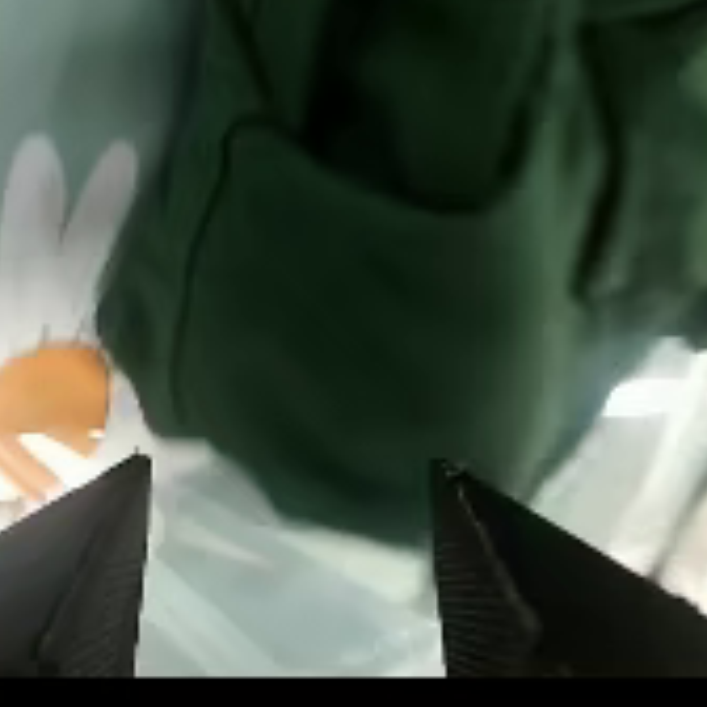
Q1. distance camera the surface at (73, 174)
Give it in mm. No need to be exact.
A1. 188

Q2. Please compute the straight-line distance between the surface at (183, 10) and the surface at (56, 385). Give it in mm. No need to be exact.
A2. 79

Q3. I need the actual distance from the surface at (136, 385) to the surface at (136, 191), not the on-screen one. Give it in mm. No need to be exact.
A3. 44

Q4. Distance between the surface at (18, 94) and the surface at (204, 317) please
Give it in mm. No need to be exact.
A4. 61

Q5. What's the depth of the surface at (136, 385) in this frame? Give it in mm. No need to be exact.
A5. 221

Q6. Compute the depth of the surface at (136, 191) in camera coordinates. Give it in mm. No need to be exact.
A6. 202

